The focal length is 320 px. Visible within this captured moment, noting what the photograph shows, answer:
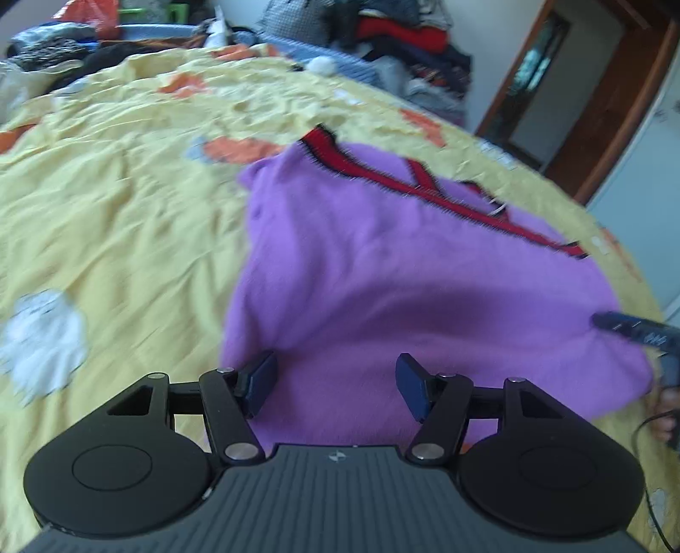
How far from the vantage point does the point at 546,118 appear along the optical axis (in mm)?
2885

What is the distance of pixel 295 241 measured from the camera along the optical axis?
0.18m

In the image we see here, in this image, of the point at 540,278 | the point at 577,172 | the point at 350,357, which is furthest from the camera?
the point at 577,172

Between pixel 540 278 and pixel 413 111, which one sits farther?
pixel 413 111

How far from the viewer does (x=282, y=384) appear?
0.493 feet

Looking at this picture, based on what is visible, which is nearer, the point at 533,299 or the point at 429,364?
the point at 429,364

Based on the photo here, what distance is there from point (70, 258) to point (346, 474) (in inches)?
8.02

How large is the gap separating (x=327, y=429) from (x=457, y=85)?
6.970ft

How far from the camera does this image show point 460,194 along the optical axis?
13.01 inches

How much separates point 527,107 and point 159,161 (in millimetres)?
4268

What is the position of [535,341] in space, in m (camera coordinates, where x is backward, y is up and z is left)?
(-0.218, -0.046, -0.162)

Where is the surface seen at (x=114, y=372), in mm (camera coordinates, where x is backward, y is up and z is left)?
(-125, -43, 110)

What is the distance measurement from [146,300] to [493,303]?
0.773 ft

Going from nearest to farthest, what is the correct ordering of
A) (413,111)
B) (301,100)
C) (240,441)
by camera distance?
1. (240,441)
2. (301,100)
3. (413,111)

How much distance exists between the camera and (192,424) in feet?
0.41

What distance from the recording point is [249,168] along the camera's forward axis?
0.24 meters

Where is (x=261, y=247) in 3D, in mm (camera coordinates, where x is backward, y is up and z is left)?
(-180, 22, 43)

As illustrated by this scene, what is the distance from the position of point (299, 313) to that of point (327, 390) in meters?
0.04

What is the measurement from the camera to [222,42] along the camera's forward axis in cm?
51.9

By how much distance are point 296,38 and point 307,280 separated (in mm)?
1766

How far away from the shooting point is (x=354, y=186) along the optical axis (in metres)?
0.25

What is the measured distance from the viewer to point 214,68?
39.3cm
